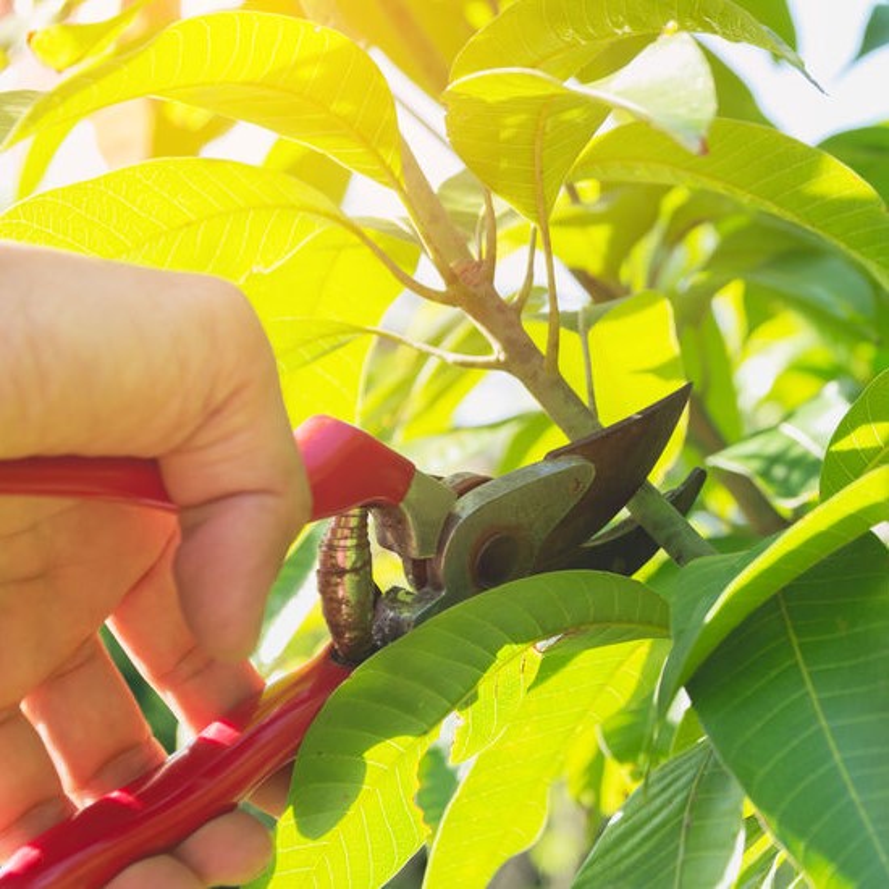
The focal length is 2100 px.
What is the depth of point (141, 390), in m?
0.36
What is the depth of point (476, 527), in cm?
42.5
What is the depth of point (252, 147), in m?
0.54
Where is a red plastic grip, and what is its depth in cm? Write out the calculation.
Location: (349, 467)
Endpoints: (296, 442), (404, 493)
Apparent span = sqrt((404 - 296)^2 + (493 - 442)^2) = 119 px
Actual span: about 2.3 cm
Distance from the camera = focal length * actual span / apparent span = 2100 * 2.3 / 119 = 40.6 cm
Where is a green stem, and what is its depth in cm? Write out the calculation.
Location: (532, 359)
Endpoints: (403, 149), (687, 560)
Apparent span = sqrt((687 - 403)^2 + (560 - 149)^2) = 500 px
Actual span: about 10.2 cm
Distance from the camera = focal length * actual span / apparent span = 2100 * 10.2 / 500 = 42.8 cm
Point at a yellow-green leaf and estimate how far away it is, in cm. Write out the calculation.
Location: (249, 86)
Endpoints: (49, 92), (391, 99)
Apparent span = sqrt((391 - 49)^2 + (99 - 92)^2) = 342 px
Actual span: about 6.5 cm
Distance from the camera = focal length * actual span / apparent span = 2100 * 6.5 / 342 = 39.9 cm
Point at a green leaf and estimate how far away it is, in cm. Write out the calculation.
Location: (564, 118)
Endpoints: (455, 147), (710, 80)
Apparent span = sqrt((710 - 455)^2 + (147 - 80)^2) = 264 px
Actual span: about 4.8 cm
Distance from the camera = focal length * actual span / apparent span = 2100 * 4.8 / 264 = 38.2 cm
